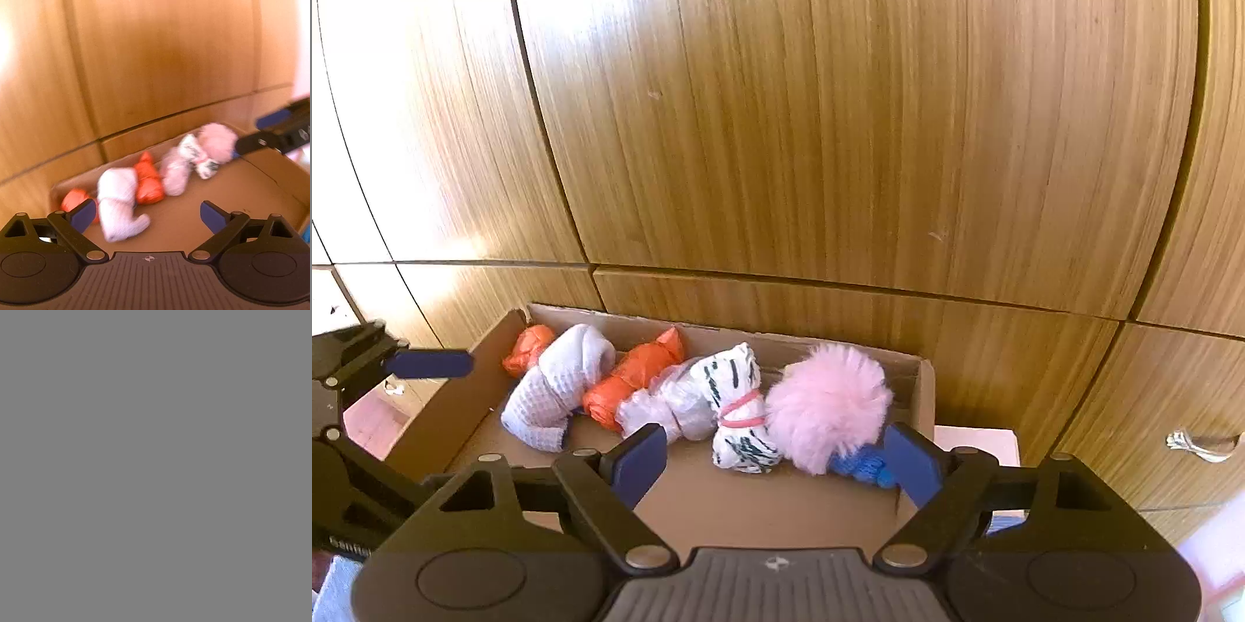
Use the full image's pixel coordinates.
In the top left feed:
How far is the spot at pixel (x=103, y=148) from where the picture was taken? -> 20.9 cm
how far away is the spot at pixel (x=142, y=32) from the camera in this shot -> 15.1 cm
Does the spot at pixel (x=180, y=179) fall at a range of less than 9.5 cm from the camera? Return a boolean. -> false
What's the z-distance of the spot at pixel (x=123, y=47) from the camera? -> 15.4 cm
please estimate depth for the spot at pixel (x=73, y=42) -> 12.9 cm
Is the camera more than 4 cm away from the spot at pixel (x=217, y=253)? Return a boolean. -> true
